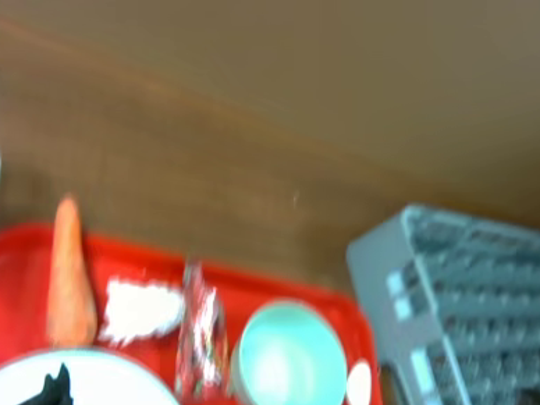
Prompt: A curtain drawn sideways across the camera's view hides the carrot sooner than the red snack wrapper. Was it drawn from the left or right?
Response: Left

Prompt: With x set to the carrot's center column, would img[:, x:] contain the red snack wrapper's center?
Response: Yes

